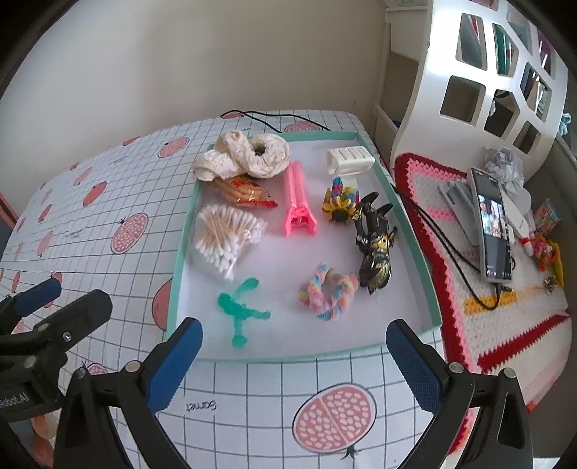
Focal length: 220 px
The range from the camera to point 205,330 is 183 millimetres.
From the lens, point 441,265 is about 215 millimetres away.
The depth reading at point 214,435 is 134 millimetres.
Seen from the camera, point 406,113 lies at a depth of 226 millimetres.
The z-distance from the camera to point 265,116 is 402 millimetres.
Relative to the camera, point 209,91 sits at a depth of 423 millimetres.
